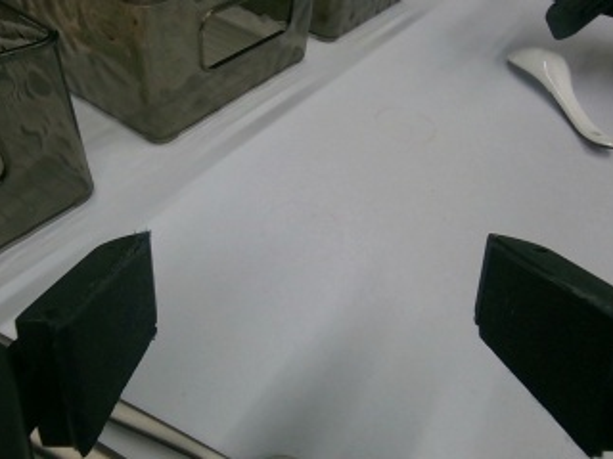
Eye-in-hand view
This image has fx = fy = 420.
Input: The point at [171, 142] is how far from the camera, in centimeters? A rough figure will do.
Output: 23 centimeters.
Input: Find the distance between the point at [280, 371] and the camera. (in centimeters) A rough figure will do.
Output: 16 centimeters.
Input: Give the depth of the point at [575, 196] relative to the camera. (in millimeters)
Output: 254 millimeters.
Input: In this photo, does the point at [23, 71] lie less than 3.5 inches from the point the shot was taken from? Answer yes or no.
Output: No.
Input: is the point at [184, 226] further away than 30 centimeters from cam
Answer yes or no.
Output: No.
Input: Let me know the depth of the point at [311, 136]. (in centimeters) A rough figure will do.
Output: 25 centimeters.
